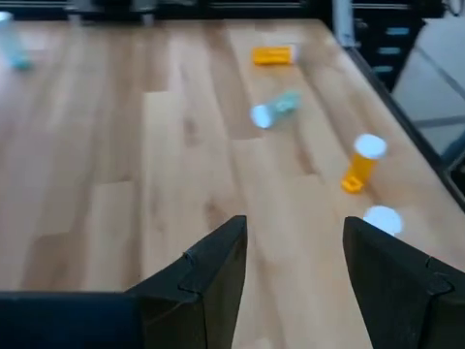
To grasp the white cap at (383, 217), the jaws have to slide right.
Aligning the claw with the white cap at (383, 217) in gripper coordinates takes 7.3 centimetres right and 5.4 centimetres down.
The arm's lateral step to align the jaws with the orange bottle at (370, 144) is 7.9 centimetres right.
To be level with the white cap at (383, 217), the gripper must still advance 11.6 centimetres.
